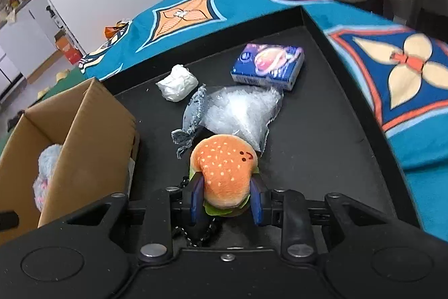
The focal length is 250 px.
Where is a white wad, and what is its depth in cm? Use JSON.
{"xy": [177, 83], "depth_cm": 29.3}
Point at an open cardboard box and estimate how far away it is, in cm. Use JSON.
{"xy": [87, 125], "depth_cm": 19.9}
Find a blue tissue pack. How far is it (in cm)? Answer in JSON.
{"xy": [269, 63], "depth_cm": 26.4}
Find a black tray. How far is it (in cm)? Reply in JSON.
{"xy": [348, 132], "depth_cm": 20.8}
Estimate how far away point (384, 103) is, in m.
0.212
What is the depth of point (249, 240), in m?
0.178
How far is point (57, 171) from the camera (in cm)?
15.5
